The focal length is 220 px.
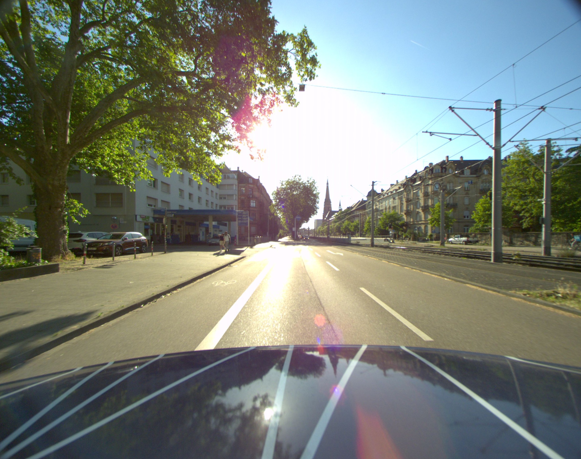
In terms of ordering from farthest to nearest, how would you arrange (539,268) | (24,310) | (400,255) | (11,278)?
(400,255) > (539,268) > (11,278) > (24,310)

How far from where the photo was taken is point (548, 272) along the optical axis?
890 cm

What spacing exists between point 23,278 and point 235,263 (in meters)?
8.06

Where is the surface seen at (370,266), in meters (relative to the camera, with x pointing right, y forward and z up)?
(3.85, 10.27, -1.80)

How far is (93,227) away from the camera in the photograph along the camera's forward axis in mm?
26610

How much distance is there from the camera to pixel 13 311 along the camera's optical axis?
14.7 feet

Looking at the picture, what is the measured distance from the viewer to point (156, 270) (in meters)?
9.50

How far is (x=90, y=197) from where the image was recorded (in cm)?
2667

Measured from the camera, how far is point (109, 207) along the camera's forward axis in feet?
86.9

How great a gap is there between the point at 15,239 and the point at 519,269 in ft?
59.6

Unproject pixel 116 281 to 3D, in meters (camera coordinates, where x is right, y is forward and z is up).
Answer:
(-5.92, 7.34, -1.77)

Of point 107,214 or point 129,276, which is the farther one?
point 107,214

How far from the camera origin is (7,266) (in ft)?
23.3

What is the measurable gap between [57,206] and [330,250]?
17958mm

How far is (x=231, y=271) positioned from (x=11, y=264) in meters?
7.21

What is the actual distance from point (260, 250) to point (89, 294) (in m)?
16.6

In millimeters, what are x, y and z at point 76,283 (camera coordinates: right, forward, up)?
(-6919, 6969, -1736)

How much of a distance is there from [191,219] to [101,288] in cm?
3763

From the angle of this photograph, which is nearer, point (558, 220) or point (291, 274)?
point (291, 274)

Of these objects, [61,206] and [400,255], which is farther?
[400,255]

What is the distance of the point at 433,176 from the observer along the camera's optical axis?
179 feet

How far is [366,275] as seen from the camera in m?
8.31

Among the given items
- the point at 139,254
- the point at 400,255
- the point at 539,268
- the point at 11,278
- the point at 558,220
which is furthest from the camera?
the point at 558,220
